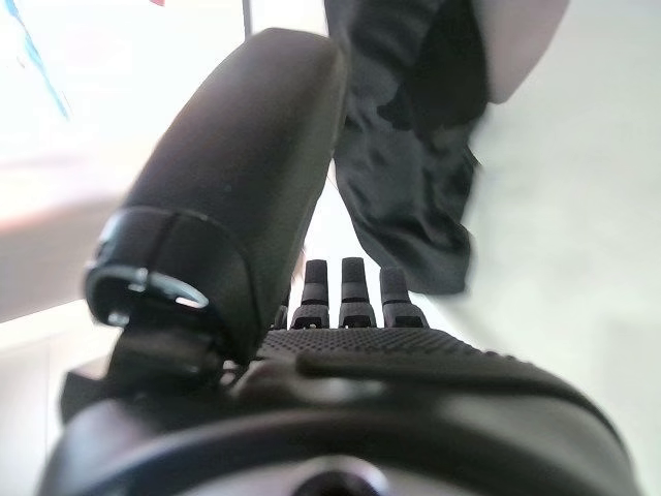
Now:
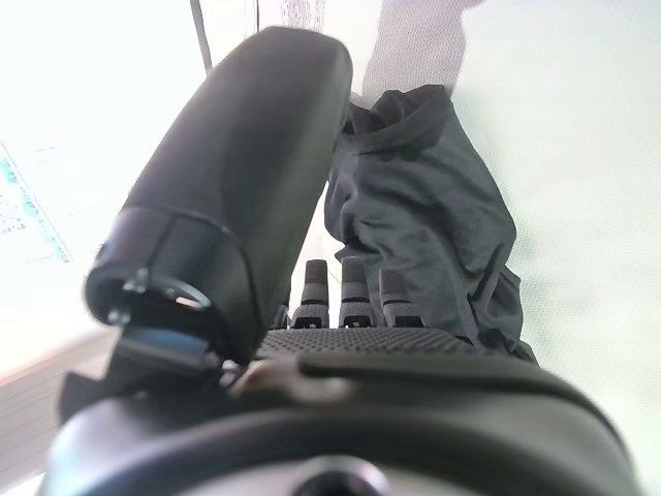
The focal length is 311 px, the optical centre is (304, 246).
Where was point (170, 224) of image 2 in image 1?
on the gripper
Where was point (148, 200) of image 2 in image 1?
on the gripper
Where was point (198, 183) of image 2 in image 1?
on the gripper
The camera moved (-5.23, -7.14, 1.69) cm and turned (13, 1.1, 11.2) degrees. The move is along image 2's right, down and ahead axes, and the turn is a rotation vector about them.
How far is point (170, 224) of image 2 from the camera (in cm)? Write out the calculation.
Match in image 1: it moves with the camera, so can't triangulate
Estimated depth ~ 5.1 cm
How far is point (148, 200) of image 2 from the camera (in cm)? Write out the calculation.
Match in image 1: it moves with the camera, so can't triangulate
Estimated depth ~ 5.4 cm
